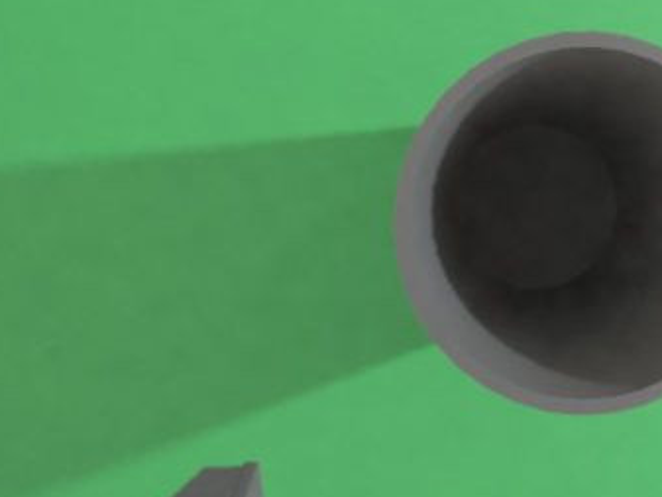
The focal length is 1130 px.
Out of point (164,423) and point (423,248), the one further from the camera is point (164,423).
The distance from the camera to the cup at (584,222) comes out to 30.0 centimetres.
The camera sees point (623,191) at a depth of 29.1 centimetres.
The z-distance from the camera to point (124,195) is 31.4 centimetres.
The distance separating the cup at (584,222) and point (87,183) is roughly 13.3 centimetres.
